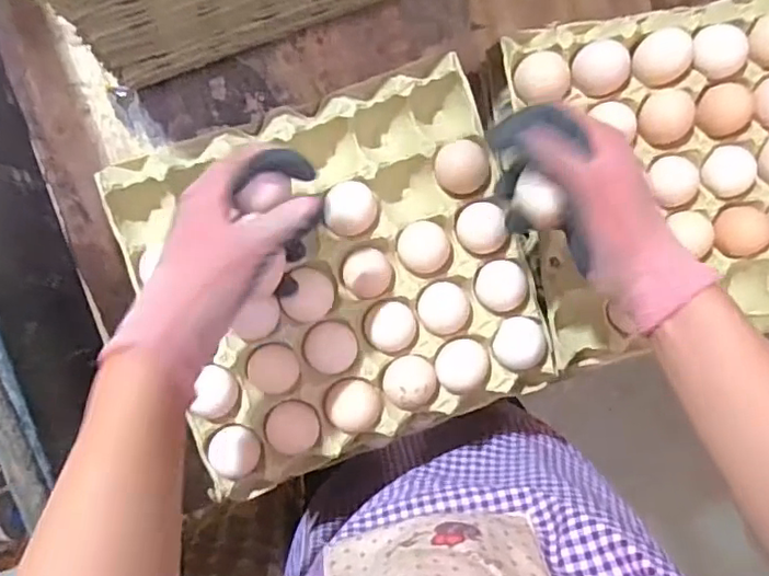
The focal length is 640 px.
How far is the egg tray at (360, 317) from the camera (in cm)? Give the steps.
Edge pixels: (132, 284), (486, 149)
True span ≈ 30.5 cm
Apparent span = sqrt((486 - 132)^2 + (284 - 149)^2) = 379 px
Distance from the camera = focal length * true span / apparent span = 640 * 30.5 / 379 = 51.5 cm
